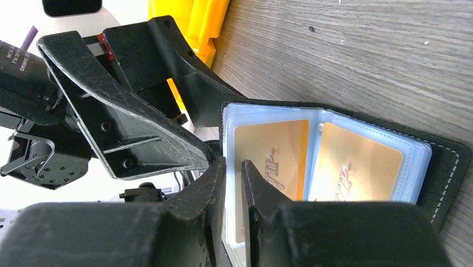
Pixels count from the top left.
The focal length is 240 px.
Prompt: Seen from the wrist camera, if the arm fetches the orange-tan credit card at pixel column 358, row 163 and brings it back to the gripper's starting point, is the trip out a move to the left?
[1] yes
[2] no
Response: 2

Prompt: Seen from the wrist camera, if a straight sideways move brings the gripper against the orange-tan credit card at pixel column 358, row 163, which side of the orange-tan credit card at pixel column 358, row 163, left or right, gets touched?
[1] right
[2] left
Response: 2

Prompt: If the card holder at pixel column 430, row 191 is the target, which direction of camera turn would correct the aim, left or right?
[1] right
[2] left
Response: 1

